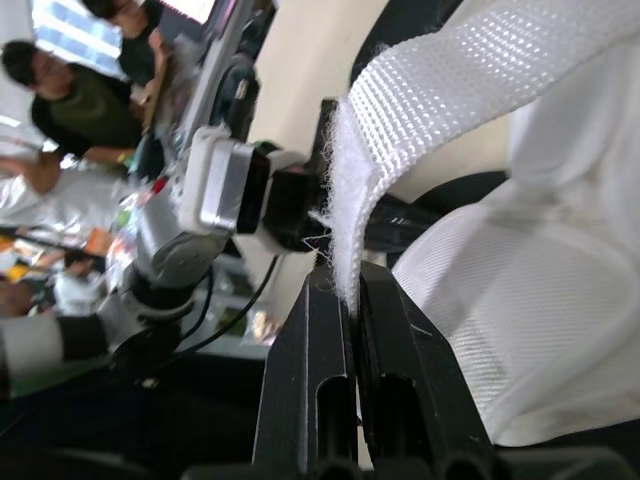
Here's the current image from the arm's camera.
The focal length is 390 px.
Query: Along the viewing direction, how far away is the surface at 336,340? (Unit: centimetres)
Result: 6.6 centimetres.
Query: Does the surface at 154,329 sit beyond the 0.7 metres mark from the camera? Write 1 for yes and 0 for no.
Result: 0
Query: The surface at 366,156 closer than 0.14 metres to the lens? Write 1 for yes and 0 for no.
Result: 1
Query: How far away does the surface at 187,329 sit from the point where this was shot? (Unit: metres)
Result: 0.387 metres.
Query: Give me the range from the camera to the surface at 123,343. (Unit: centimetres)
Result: 34.2 centimetres.
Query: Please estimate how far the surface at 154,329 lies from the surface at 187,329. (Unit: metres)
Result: 0.039 metres.
